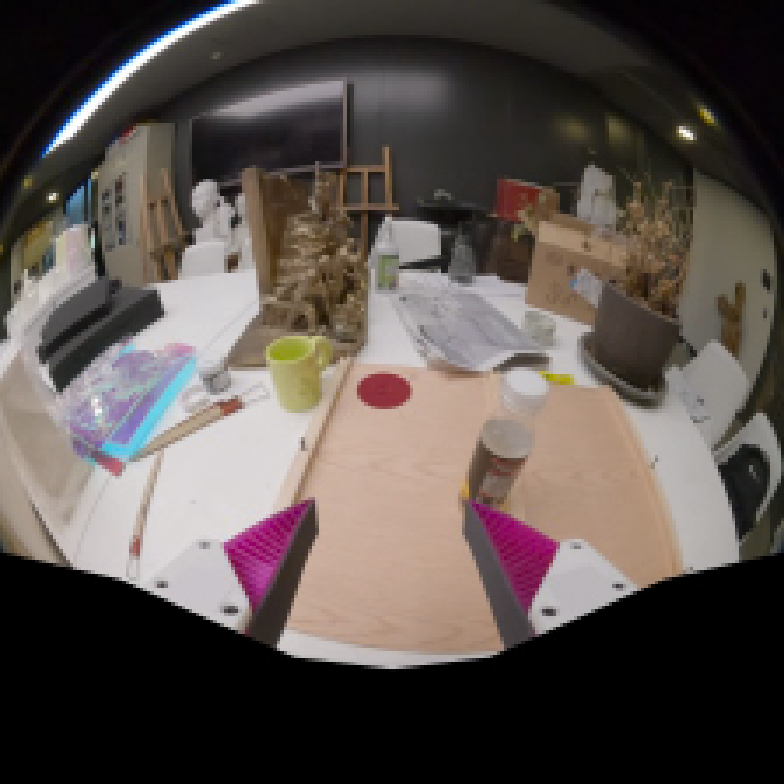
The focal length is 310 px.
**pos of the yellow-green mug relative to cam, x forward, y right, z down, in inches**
18.2, -5.8, -0.2

